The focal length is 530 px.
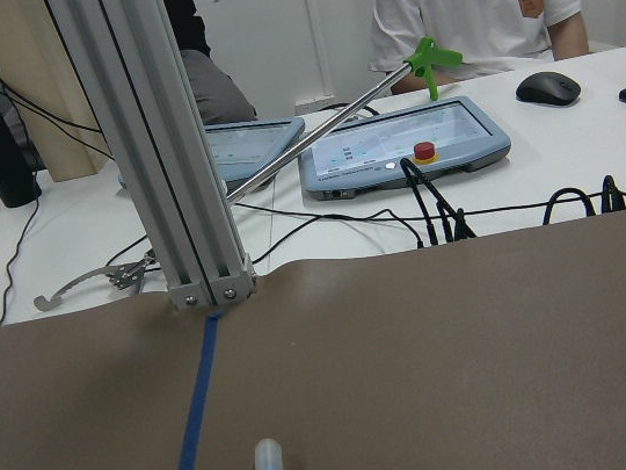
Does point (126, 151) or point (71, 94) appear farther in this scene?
point (71, 94)

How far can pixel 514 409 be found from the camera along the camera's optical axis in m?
0.311

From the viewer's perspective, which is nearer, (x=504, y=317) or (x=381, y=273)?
(x=504, y=317)

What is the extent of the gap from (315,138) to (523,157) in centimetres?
30.9

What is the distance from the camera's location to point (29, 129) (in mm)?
1007

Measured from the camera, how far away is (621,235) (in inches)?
16.44

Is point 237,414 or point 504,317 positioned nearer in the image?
point 237,414

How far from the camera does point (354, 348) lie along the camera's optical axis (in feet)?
1.234

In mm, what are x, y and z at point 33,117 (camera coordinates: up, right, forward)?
(220, -525, 994)

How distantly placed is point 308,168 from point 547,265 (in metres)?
0.462

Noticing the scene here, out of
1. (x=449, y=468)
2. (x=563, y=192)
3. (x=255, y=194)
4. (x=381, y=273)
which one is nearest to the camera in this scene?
(x=449, y=468)

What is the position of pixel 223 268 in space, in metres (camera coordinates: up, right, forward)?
(-0.027, -0.072, 0.429)

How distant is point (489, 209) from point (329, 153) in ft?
1.002

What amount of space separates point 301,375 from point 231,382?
0.164ft

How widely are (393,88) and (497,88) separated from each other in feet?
1.345

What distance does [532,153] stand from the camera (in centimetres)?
76.9

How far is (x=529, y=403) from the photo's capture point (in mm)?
312

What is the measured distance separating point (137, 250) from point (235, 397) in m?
0.468

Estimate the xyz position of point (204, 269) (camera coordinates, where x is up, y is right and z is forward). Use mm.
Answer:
(-28, -86, 428)

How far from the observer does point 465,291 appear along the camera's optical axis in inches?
15.80

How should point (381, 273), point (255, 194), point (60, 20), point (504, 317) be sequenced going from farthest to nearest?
point (255, 194) → point (381, 273) → point (504, 317) → point (60, 20)

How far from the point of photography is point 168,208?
0.396 meters

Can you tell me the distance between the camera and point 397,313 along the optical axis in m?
0.396
